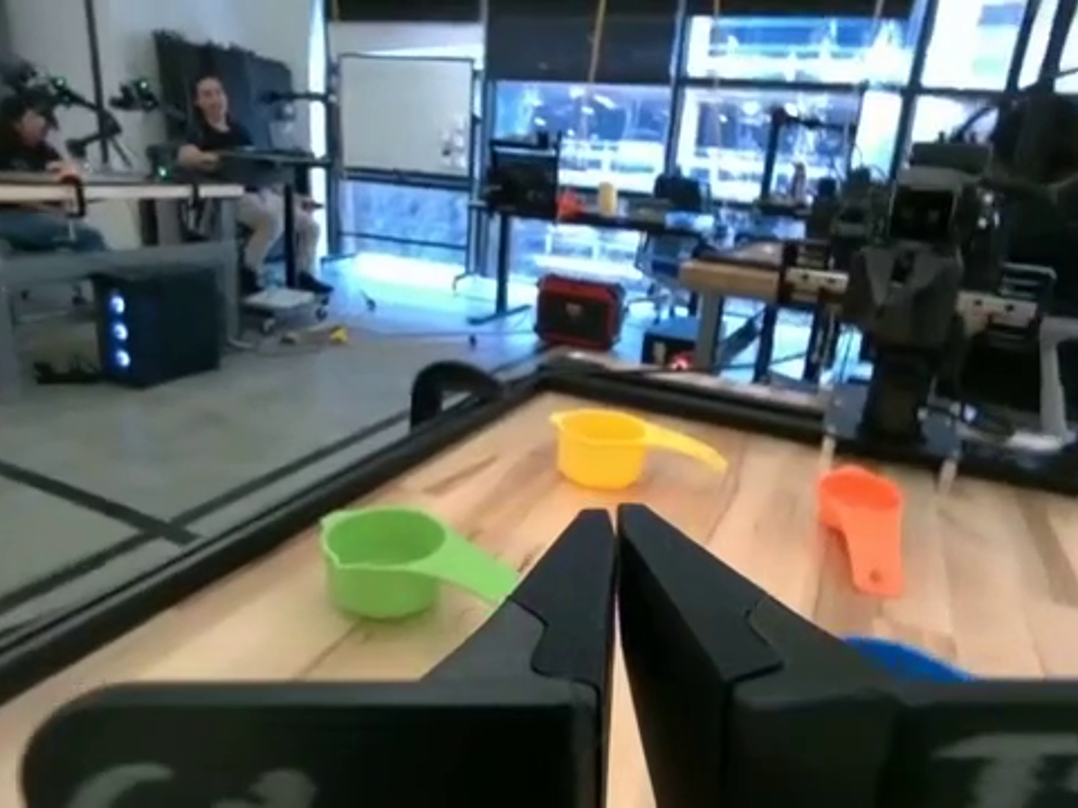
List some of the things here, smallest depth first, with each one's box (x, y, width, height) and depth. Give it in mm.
- green measuring cup: [321, 507, 198, 112], 450 mm
- orange measuring scoop: [817, 467, 88, 130], 564 mm
- yellow measuring cup: [550, 408, 178, 81], 584 mm
- wooden workbench: [678, 240, 106, 61], 2089 mm
- black computer tower: [92, 267, 130, 121], 3463 mm
- red black box: [535, 274, 89, 76], 4243 mm
- whiteboard: [337, 54, 137, 123], 5185 mm

